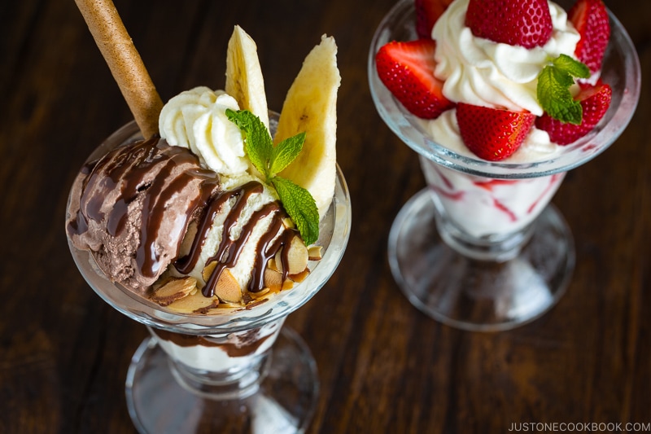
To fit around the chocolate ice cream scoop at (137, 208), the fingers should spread 4.6 centimeters.
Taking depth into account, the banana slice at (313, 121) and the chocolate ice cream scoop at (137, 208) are 6.7 centimeters apart.
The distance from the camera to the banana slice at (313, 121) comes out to 41.8 centimeters.
